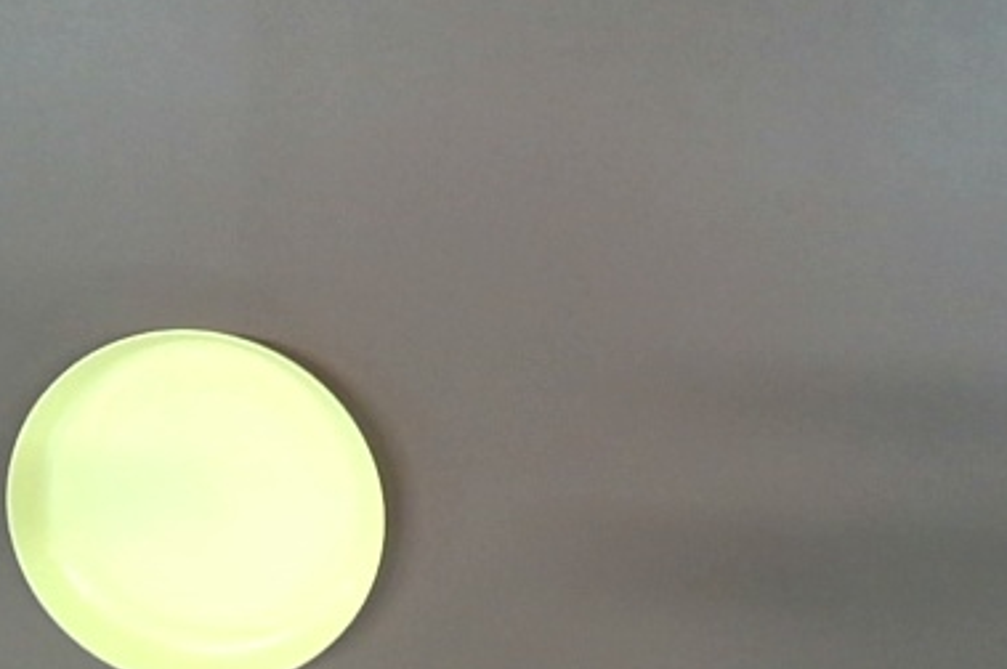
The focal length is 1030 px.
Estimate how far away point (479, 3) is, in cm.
46.5
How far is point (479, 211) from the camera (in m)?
0.483
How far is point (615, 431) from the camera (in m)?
0.503
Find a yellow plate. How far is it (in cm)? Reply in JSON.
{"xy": [200, 511], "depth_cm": 51.2}
